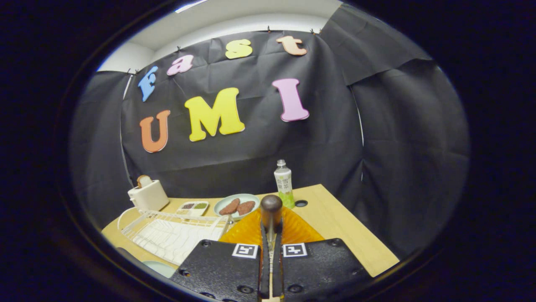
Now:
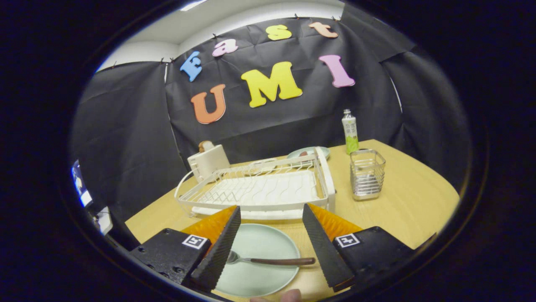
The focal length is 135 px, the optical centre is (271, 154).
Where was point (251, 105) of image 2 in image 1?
[191, 138]
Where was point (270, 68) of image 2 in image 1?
[214, 96]
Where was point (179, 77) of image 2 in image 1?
[135, 94]
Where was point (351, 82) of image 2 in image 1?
[305, 114]
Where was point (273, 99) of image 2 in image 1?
[213, 133]
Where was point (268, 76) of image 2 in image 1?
[210, 105]
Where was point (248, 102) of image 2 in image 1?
[188, 135]
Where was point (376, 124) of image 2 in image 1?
[329, 163]
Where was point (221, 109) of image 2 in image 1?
[164, 138]
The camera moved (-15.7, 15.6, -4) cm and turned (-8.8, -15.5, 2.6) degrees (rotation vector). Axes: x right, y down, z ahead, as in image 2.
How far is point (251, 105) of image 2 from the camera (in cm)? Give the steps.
Match in image 1: (191, 138)
Lens distortion: too large to triangulate
Estimated depth ≈ 80.2 cm
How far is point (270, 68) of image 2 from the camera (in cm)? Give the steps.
Match in image 1: (214, 96)
Lens distortion: too large to triangulate
Estimated depth ≈ 71.8 cm
